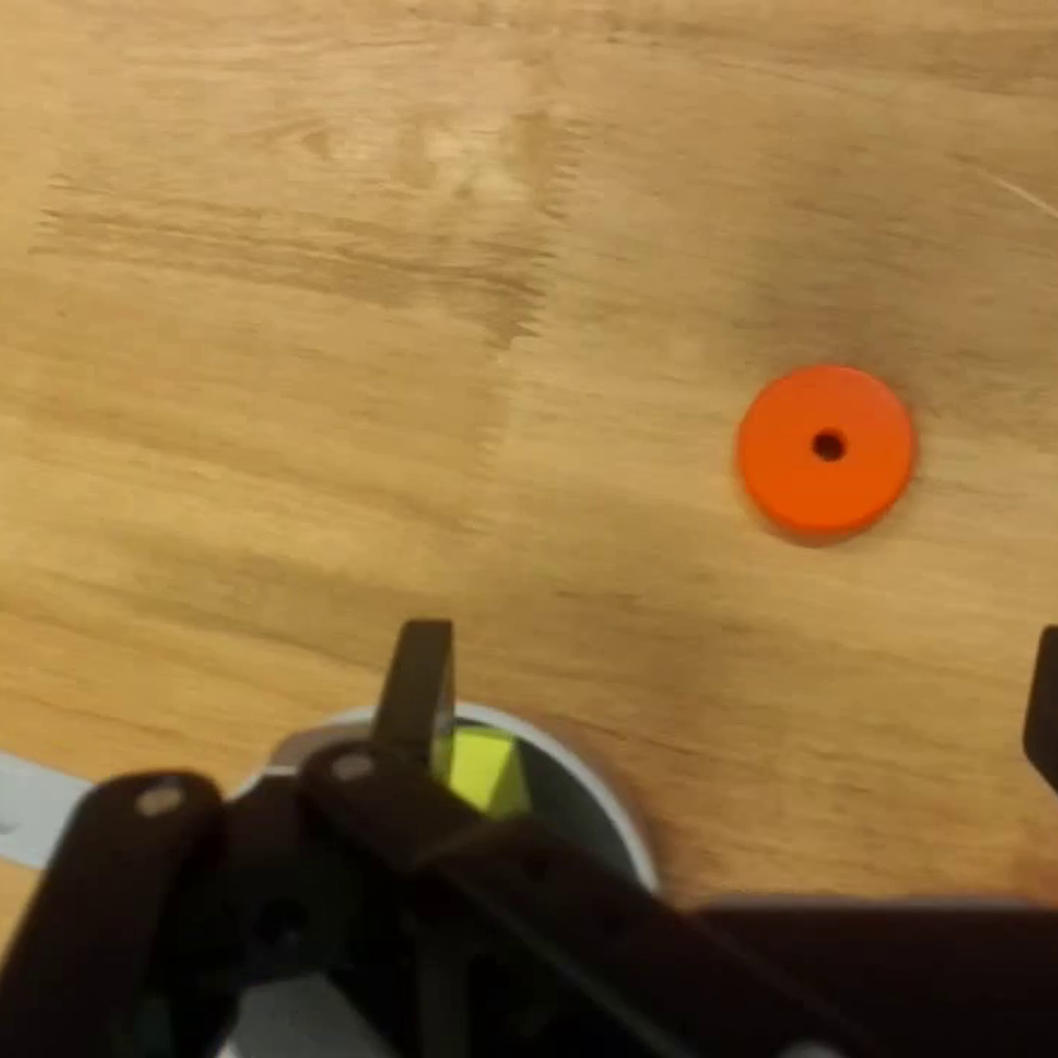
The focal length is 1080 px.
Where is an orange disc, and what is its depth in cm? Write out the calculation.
Pixel: (823, 435)
Opposite edges: (762, 512), (887, 388)
Apparent size = √((887 - 762)² + (512 - 388)²) = 176 px
Actual size ≈ 3.7 cm
Distance = focal length · actual size / apparent size = 1080 · 3.7 / 176 = 22.7 cm
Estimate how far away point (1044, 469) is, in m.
0.233
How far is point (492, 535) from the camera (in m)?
0.253
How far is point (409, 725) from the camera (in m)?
0.126
